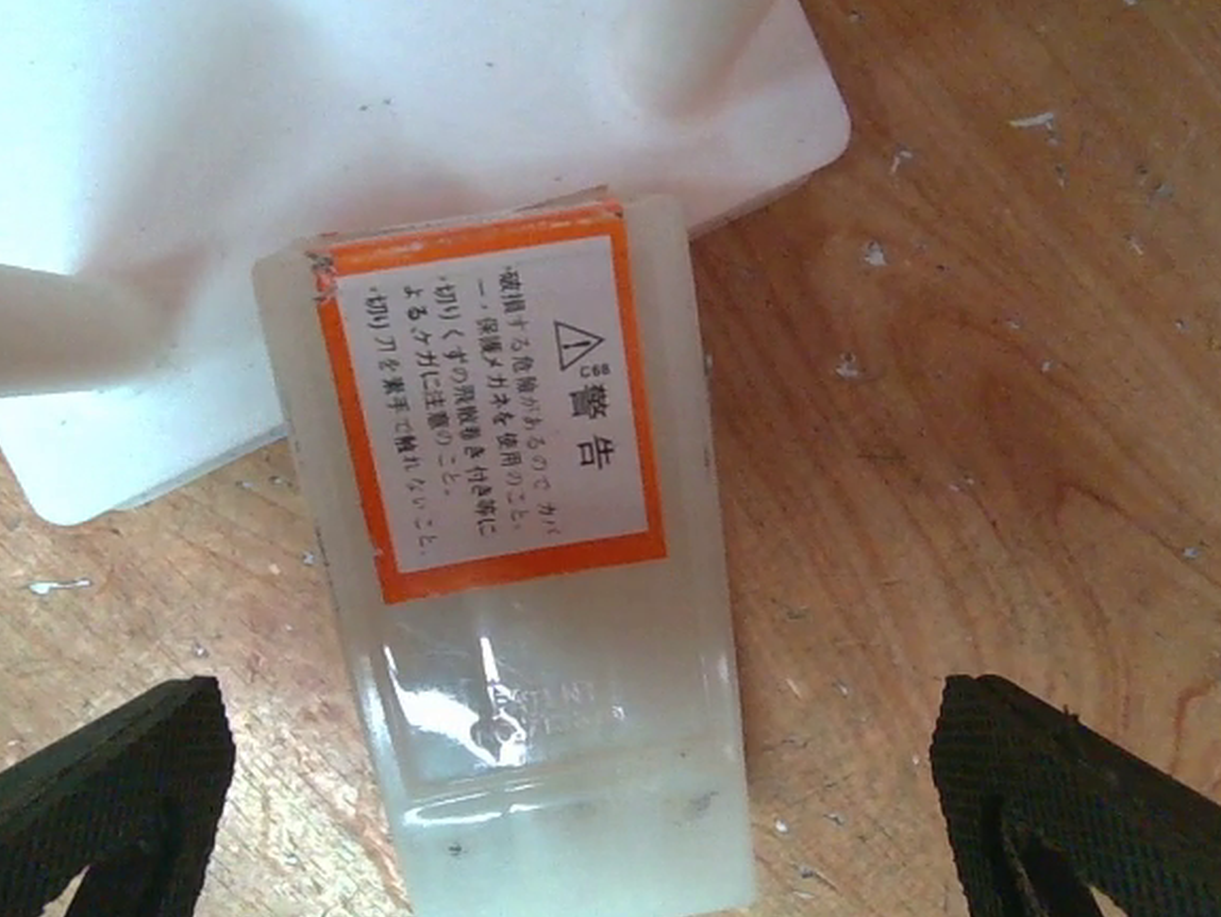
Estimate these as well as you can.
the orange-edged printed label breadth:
3.4 centimeters
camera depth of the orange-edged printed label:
9.2 centimeters
